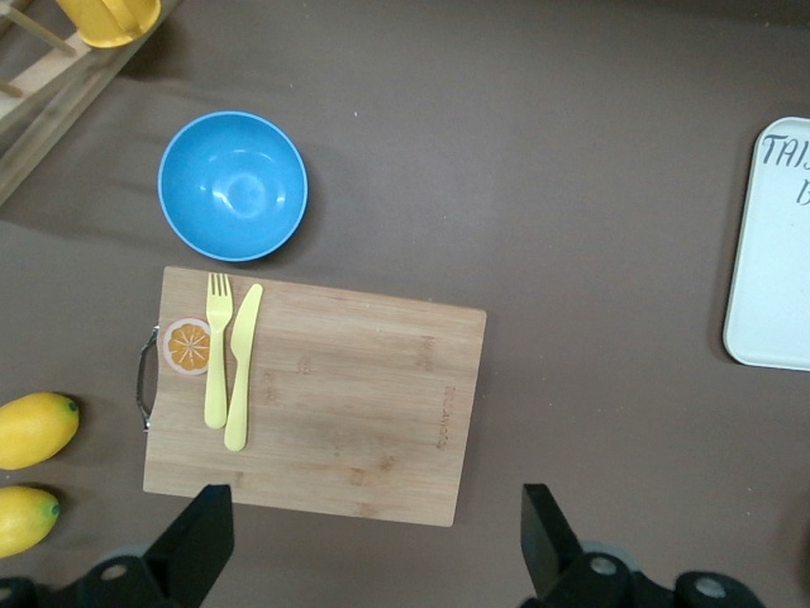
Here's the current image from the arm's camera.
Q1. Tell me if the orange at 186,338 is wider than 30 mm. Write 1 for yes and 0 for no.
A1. 1

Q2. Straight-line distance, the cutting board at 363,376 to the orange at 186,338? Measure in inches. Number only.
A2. 7.2

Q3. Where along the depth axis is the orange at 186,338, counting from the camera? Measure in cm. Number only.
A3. 49.5

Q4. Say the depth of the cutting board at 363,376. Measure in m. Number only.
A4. 0.510

